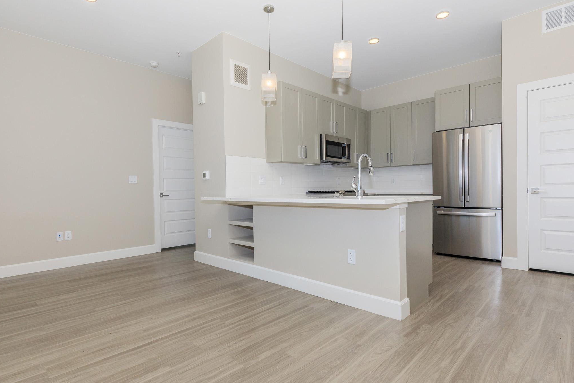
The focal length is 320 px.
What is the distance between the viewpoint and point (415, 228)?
257 centimetres

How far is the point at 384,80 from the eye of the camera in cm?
575

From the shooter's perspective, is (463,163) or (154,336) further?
(463,163)

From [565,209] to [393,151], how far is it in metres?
2.65

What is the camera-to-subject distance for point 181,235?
550cm

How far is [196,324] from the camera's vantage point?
2.30 meters

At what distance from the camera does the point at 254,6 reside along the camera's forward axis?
11.2ft

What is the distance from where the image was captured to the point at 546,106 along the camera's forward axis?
3452 mm

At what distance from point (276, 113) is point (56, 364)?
345cm

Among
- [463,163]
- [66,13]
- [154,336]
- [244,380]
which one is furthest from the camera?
[463,163]

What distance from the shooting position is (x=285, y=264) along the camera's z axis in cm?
316

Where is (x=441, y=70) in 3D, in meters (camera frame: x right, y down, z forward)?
(2.56, -1.99, 5.30)

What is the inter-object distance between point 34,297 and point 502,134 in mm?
5332

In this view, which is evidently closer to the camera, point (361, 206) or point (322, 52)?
point (361, 206)

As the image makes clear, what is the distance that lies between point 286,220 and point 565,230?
9.83 feet

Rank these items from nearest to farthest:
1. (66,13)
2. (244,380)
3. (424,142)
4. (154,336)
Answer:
(244,380), (154,336), (66,13), (424,142)

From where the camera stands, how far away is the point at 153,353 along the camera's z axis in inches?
74.4

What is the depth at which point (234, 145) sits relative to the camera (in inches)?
157

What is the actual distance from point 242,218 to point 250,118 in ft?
4.31

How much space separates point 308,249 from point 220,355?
1307mm

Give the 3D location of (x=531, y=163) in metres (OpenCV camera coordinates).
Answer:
(2.74, -0.30, 3.54)

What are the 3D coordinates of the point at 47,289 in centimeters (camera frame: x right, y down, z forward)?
(-243, 100, 319)

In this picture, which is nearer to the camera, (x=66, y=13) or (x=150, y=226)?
(x=66, y=13)
